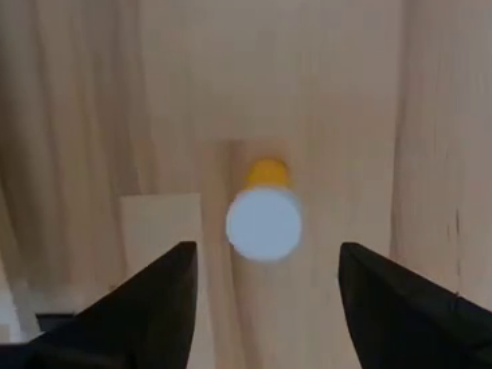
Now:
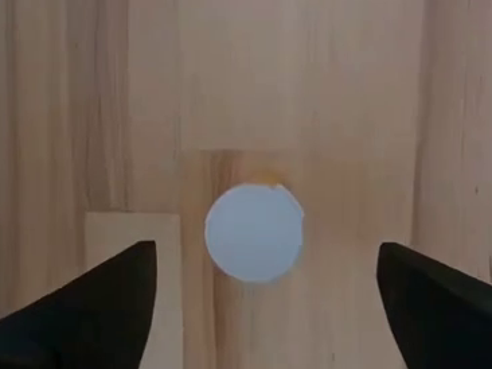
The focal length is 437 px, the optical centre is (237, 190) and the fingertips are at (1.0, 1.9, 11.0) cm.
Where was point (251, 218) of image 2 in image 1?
[261, 215]
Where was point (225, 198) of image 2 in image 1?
[239, 200]
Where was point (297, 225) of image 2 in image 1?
[296, 215]
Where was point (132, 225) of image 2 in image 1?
[160, 205]
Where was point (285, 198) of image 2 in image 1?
[287, 200]
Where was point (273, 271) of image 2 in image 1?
[281, 252]
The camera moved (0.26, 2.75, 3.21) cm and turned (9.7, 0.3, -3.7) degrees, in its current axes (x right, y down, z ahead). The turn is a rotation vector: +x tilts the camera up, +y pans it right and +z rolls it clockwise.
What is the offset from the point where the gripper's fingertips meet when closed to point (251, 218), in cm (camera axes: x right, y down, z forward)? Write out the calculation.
Match in image 1: (261, 215)
Lens distortion: small
Without the rotation = (261, 215) rotated by (-9.7, -0.3, 3.7) degrees = (255, 292)
Parallax in y = 292 − 218 = 74 px
Pixels from centre = 292 − 190 = 102 px
Depth = (focal length × move down − pixels from centre × move ahead) ÷ parallax = (437 × 2.75 − 102 × 3.21) ÷ 74 = (1201.75 − 327.42) ÷ 74 = 874.33 ÷ 74 = 11.8 cm
Right of the camera = (x − centre x) × depth ÷ focal length = (251 − 237) × 11.8 ÷ 437 = 0.4 cm
Down from the camera = (y − centre y) × depth ÷ focal length = (218 − 190) × 11.8 ÷ 437 = 0.8 cm
Offset = (right, down, depth) − fingertips = (0.4, 0.8, 11.8) − (1.0, 1.9, 11.0) = (-0.6, -1.1, 0.8) cm
Between the fingers? maybe
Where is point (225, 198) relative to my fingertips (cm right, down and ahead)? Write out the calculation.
Match in image 1: (239, 200)
Lens distortion: small
Without the rotation = (239, 200) rotated by (-9.7, -0.3, 3.7) degrees = (234, 275)
Parallax in y = 275 − 198 = 77 px
Pixels from centre = 275 − 190 = 85 px
Depth = (focal length × move down − pixels from centre × move ahead) ÷ parallax = (437 × 2.75 − 85 × 3.21) ÷ 77 = (1201.75 − 272.85) ÷ 77 = 928.9 ÷ 77 = 12.1 cm
Right of the camera = (x − centre x) × depth ÷ focal length = (225 − 237) × 12.1 ÷ 437 = -0.3 cm
Down from the camera = (y − centre y) × depth ÷ focal length = (198 − 190) × 12.1 ÷ 437 = 0.2 cm
Offset = (right, down, depth) − fingertips = (-0.3, 0.2, 12.1) − (1.0, 1.9, 11.0) = (-1.3, -1.7, 1.1) cm
Between the fingers? no
